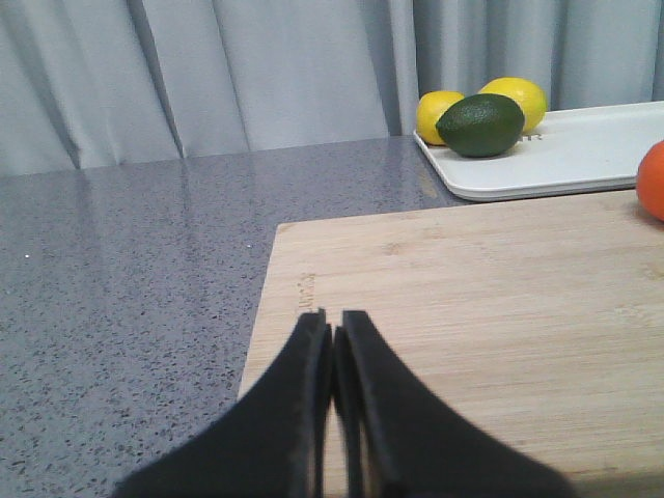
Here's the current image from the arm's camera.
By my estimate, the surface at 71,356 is 276 mm from the camera.
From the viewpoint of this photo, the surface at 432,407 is 73 mm away.
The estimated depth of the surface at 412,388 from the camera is 79 mm.
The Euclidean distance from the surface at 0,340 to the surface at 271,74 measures 434 mm.
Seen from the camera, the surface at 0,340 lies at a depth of 298 mm.
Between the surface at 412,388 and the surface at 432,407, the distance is 6 mm.
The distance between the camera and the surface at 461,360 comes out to 216 mm.
